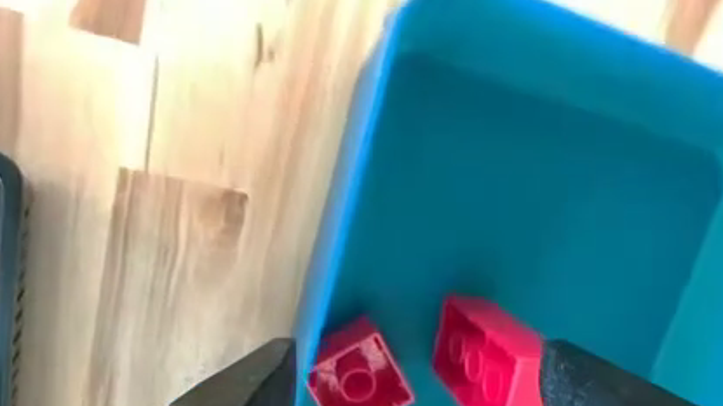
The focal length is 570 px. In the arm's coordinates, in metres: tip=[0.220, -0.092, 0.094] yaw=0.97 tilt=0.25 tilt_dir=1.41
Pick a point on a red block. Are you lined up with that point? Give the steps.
Red block: pixel (486, 345)
Spot straight below the gripper: (338, 251)
Offset right in the picture ≈ 0.041 m
Offset up in the picture ≈ -0.024 m
Picture right, in the arm's axes = (cos(yaw), sin(yaw)) = (cos(0.97), sin(0.97)) = (0.565, 0.825)
Picture up, in the arm's axes = (-sin(yaw), cos(yaw)) = (-0.825, 0.565)
Move = offset right · picture right + offset up · picture up = 0.041 · (0.565, 0.825) + (-0.024) · (-0.825, 0.565) = (0.043, 0.020) m
Target = tip + move = (0.220, -0.092) + (0.043, 0.020) = (0.263, -0.072) m
Length of the move = √(0.043² + 0.020²) = 0.047 m
Lined up (within 0.02 m)? 0.047 ≥ 0.02, so no
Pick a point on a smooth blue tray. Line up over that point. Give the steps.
Smooth blue tray: pixel (579, 183)
Spot straight below the gripper: (338, 251)
Offset right in the picture ≈ 0.099 m
Offset up in the picture ≈ 0.023 m
Picture right, in the arm's axes = (cos(yaw), sin(yaw)) = (cos(0.97), sin(0.97)) = (0.565, 0.825)
Picture up, in the arm's axes = (-sin(yaw), cos(yaw)) = (-0.825, 0.565)
Move = offset right · picture right + offset up · picture up = 0.099 · (0.565, 0.825) + 0.023 · (-0.825, 0.565) = (0.037, 0.095) m
Target = tip + move = (0.220, -0.092) + (0.037, 0.095) = (0.257, 0.003) m
Length of the move = √(0.037² + 0.095²) = 0.102 m
Lined up to begin with (within 0.02 m)? 0.102 ≥ 0.02, so no
